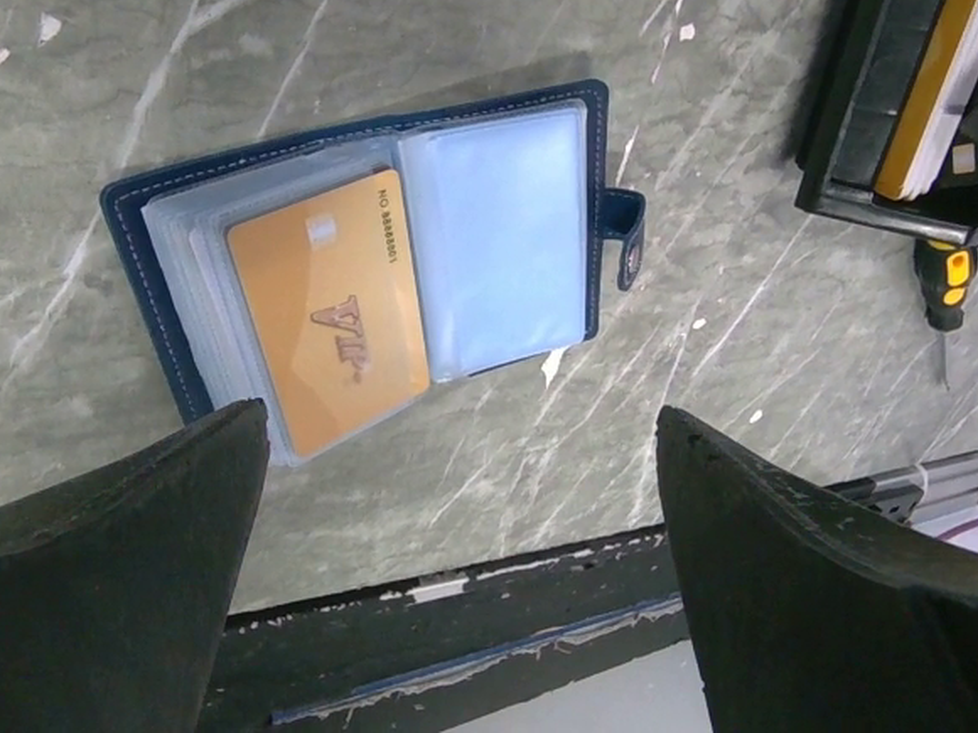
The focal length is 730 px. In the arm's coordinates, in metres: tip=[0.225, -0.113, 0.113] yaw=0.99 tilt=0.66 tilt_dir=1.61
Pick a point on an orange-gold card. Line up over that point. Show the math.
Orange-gold card: pixel (324, 251)
Going straight down, the gripper lands at: (313, 268)
Gap right in the image ≈ 0.004 m
Gap up in the image ≈ 0.004 m
Image right, in the arm's axes = (cos(yaw), sin(yaw)) = (cos(0.99), sin(0.99)) = (0.549, 0.836)
Image up, in the arm's axes = (-sin(yaw), cos(yaw)) = (-0.836, 0.549)
Move = gap right × image right + gap up × image up = 0.004 × (0.549, 0.836) + 0.004 × (-0.836, 0.549) = (-0.001, 0.006) m
Target = tip + move = (0.225, -0.113) + (-0.001, 0.006) = (0.224, -0.107) m
Distance to move = √((-0.001)² + 0.006²) = 0.006 m
Lined up before the move (within 0.02 m)? 0.006 < 0.02, so yes
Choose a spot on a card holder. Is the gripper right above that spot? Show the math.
Card holder: pixel (457, 192)
Going straight down, the gripper lands at: (313, 268)
Gap right in the image ≈ 0.051 m
Gap up in the image ≈ 0.012 m
Image right, in the arm's axes = (cos(yaw), sin(yaw)) = (cos(0.99), sin(0.99)) = (0.549, 0.836)
Image up, in the arm's axes = (-sin(yaw), cos(yaw)) = (-0.836, 0.549)
Move = gap right × image right + gap up × image up = 0.051 × (0.549, 0.836) + 0.012 × (-0.836, 0.549) = (0.018, 0.049) m
Target = tip + move = (0.225, -0.113) + (0.018, 0.049) = (0.243, -0.064) m
Distance to move = √(0.018² + 0.049²) = 0.052 m
Lined up (within 0.02 m)? 0.052 ≥ 0.02, so no
